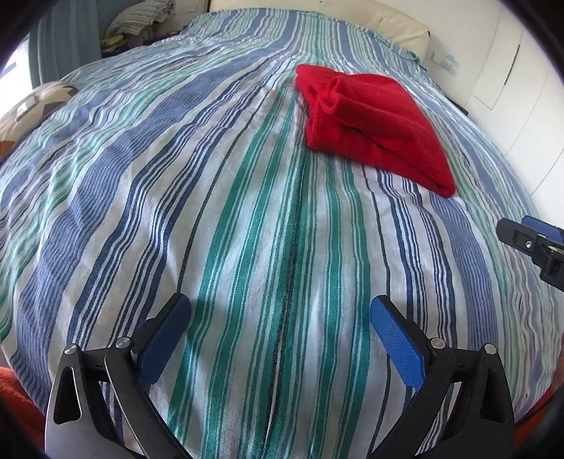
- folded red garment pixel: (x=370, y=119)
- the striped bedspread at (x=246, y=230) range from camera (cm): 13
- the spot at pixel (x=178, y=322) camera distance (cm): 8
